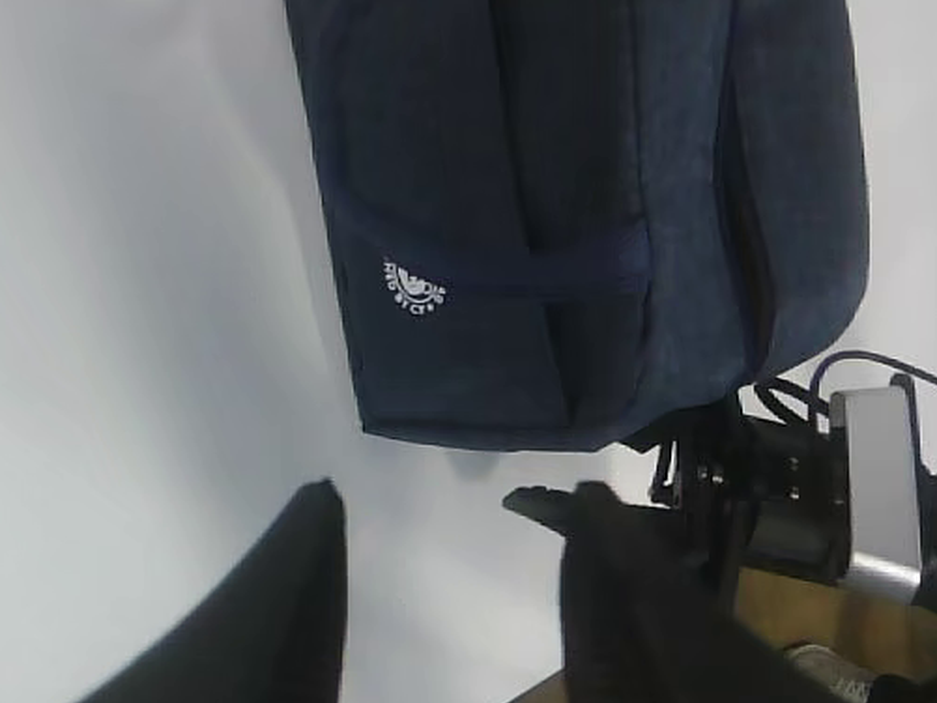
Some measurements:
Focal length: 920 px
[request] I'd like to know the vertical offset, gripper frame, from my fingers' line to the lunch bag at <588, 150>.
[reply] up: 1.8 centimeters
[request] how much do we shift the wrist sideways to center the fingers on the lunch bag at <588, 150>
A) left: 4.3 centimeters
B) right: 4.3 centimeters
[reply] B
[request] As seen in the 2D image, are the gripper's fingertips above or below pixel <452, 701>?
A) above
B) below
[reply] A
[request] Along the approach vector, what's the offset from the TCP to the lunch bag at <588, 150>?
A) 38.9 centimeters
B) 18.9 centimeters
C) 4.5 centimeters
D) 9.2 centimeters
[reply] B
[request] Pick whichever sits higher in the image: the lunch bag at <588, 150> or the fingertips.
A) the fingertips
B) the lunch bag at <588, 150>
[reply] B
